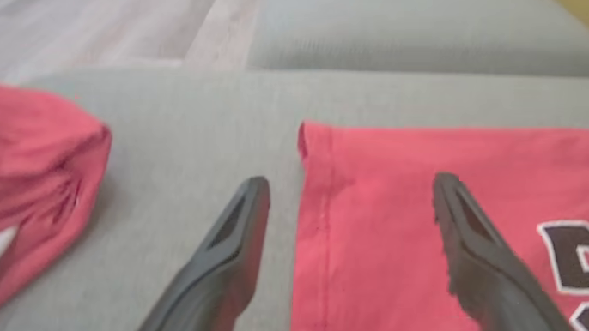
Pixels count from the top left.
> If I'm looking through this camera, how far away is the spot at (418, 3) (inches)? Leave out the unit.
24.5
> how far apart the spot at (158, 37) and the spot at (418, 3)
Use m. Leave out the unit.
1.001
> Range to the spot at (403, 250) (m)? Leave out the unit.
0.226
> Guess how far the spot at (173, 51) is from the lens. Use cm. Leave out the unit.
131.0
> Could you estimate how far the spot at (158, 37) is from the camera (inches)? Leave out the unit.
54.7
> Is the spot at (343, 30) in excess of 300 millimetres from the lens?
Yes.
